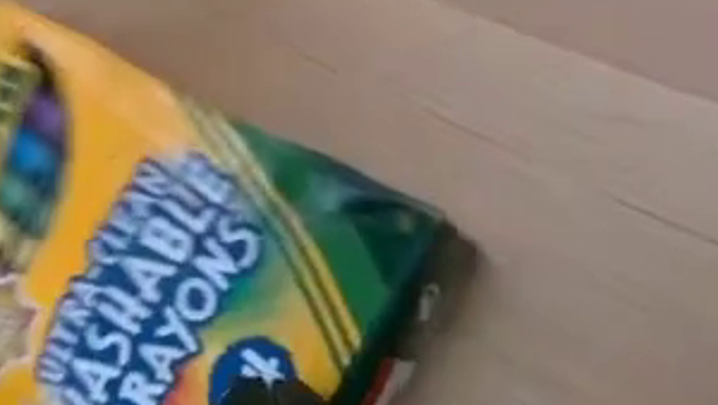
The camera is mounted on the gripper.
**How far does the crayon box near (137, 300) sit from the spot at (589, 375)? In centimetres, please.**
7.0

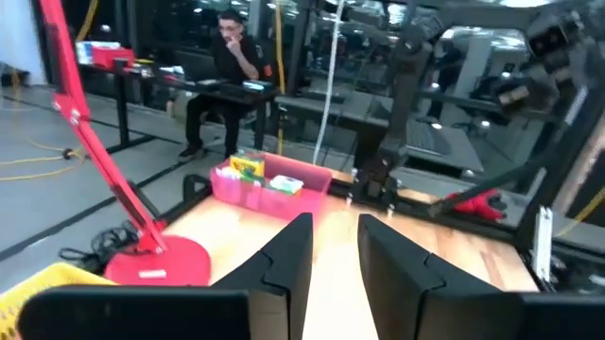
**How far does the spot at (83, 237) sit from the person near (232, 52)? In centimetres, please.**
160.6

